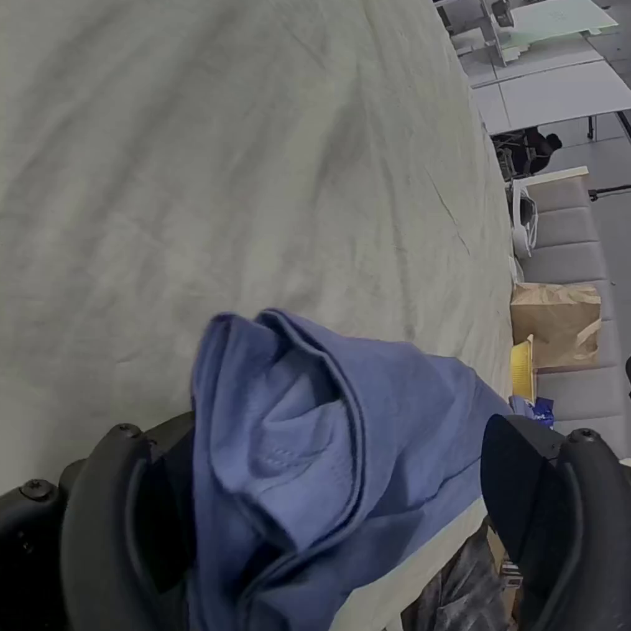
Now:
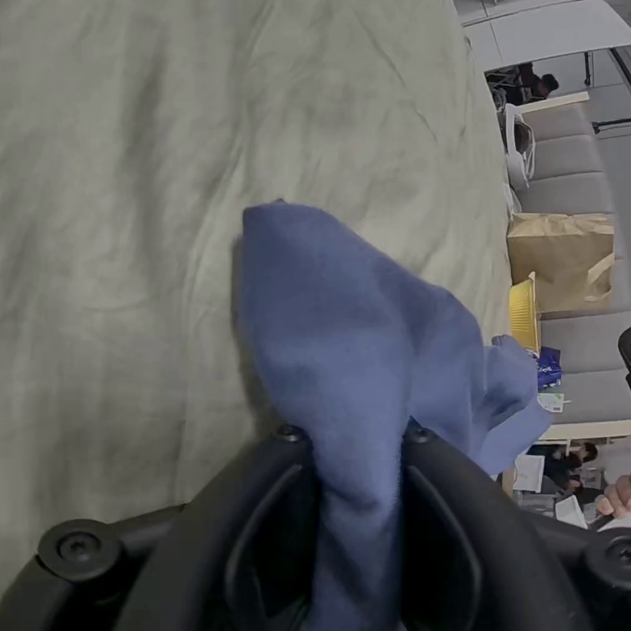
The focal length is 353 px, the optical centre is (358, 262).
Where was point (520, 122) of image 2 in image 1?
[525, 196]
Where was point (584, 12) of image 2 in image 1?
[588, 75]
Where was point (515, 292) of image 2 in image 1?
[516, 351]
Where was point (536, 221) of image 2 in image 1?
[535, 290]
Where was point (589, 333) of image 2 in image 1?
[578, 386]
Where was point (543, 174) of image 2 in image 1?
[544, 243]
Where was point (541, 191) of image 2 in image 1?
[541, 259]
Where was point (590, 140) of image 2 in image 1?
[587, 211]
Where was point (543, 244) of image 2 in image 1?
[541, 310]
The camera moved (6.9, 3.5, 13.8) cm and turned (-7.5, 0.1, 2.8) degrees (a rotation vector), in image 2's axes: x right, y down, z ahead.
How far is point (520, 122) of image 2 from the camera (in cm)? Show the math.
Match in image 1: (525, 196)
Lens distortion: too large to triangulate
Depth by eye ≈ 104.7 cm
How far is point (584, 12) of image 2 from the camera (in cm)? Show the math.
Match in image 1: (588, 75)
Lens distortion: too large to triangulate
Depth by eye ≈ 224.2 cm
